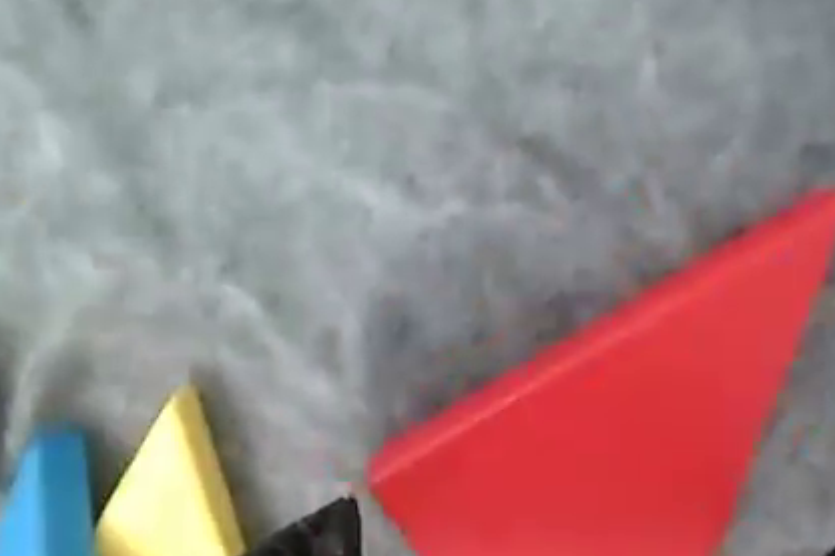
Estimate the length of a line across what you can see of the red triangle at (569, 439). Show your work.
True size ≈ 3.8 cm
Endpoints: (463, 399), (735, 503)
Size in pixels = √((735 - 463)² + (503 - 399)²) = 291 px
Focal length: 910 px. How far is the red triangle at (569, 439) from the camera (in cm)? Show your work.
Distance from the camera = focal length × true size / size in pixels = 910 × 3.8 / 291 = 11.9 cm
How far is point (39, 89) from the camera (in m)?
0.112
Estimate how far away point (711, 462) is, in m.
0.117
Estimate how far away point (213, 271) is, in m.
0.120
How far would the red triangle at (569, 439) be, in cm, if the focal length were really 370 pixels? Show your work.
Distance from the camera = focal length × true size / size in pixels = 370 × 3.8 / 291 = 4.8 cm
